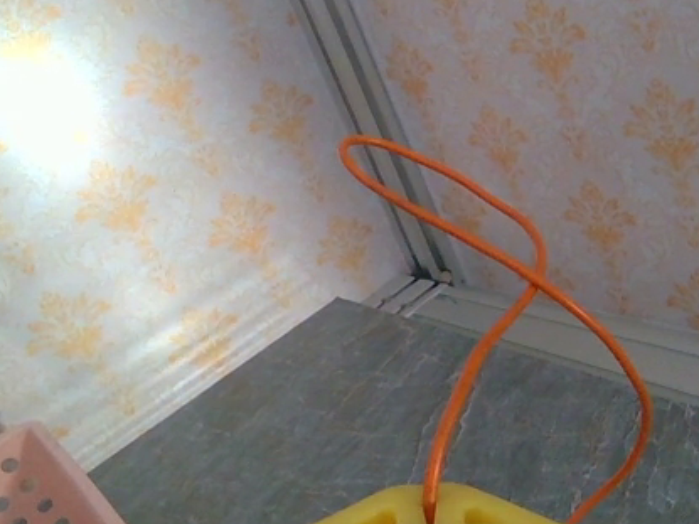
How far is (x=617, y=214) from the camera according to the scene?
1.363 ft

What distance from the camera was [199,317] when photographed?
0.53 m

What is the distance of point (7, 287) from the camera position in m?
0.46

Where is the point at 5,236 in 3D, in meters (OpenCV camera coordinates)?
(-0.222, -0.016, 0.458)

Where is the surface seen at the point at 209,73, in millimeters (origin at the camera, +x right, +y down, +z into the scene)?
(-103, -142, 510)

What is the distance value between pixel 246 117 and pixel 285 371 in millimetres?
199

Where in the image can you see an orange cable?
(467, 197)

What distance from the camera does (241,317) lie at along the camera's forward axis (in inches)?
21.42

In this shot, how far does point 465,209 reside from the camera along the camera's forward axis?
1.805ft

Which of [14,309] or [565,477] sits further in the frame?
[14,309]

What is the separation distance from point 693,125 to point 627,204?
0.255 feet

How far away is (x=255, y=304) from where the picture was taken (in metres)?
0.55

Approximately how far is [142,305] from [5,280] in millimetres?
88

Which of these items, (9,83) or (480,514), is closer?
(480,514)

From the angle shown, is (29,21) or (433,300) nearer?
(29,21)

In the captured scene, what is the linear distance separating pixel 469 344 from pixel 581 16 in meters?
0.21

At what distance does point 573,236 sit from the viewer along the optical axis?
460 mm

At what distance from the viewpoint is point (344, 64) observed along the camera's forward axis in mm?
533
